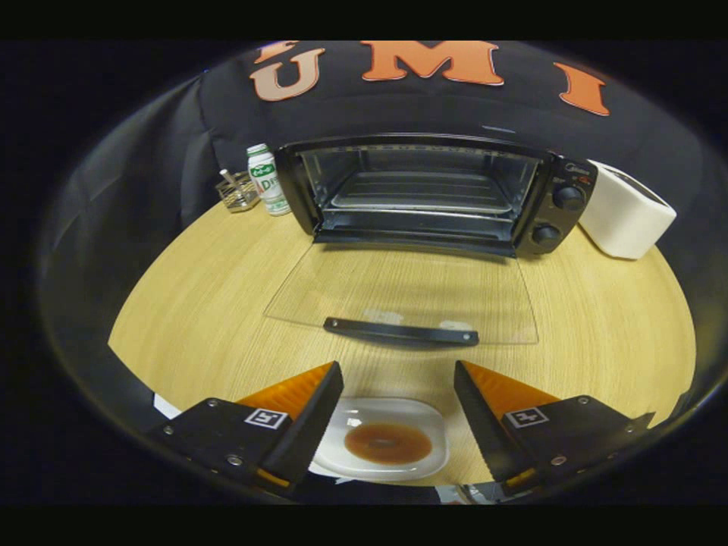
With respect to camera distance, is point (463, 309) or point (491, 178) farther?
point (491, 178)

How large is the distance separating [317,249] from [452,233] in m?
0.19

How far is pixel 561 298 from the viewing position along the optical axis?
0.23 meters

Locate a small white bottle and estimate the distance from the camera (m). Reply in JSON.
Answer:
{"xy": [266, 180], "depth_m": 0.420}

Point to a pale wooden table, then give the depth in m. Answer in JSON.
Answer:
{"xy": [211, 304], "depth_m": 0.328}

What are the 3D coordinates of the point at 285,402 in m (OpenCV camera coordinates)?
(-0.039, 0.068, 0.097)

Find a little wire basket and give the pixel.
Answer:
(238, 193)

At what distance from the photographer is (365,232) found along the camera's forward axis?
1.086ft

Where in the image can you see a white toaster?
(624, 213)

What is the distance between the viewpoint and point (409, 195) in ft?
1.06

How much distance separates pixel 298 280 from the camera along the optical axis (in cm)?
32.4

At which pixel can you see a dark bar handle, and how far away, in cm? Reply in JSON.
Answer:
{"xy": [402, 332], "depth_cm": 20.5}

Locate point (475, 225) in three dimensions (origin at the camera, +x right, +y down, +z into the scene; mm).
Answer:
(139, -71, 287)

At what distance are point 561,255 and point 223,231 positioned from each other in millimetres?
629

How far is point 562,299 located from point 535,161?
19.2 centimetres

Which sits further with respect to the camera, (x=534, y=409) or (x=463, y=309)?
(x=463, y=309)

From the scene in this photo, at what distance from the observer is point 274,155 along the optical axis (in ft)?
0.82

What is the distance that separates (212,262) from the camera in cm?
40.0

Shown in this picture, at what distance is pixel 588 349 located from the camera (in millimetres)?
180

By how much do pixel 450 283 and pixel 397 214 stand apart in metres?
0.12

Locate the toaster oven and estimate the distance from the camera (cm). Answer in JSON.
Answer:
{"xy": [431, 193], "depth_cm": 32.2}

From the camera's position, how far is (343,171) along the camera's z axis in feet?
1.23

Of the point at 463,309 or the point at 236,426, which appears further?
the point at 463,309
